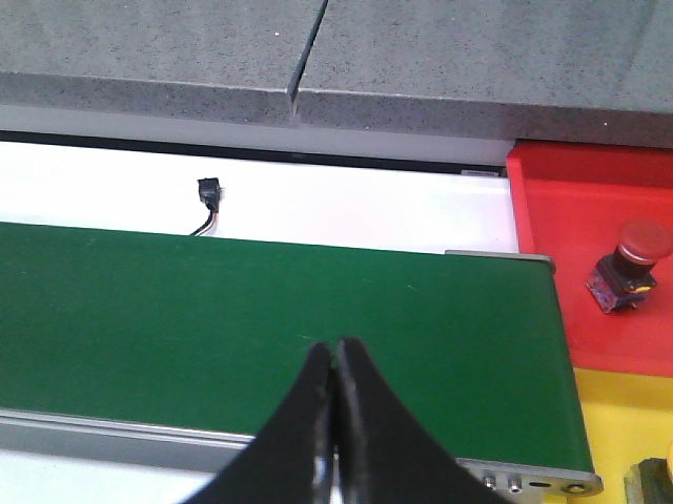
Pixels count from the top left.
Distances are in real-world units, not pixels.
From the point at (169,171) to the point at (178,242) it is 191 mm.
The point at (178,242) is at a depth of 397 mm.
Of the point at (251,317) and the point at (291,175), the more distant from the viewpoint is the point at (291,175).
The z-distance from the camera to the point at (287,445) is 73 mm.
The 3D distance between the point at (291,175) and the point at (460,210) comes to 179 mm.
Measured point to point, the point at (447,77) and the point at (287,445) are 482 mm apart.
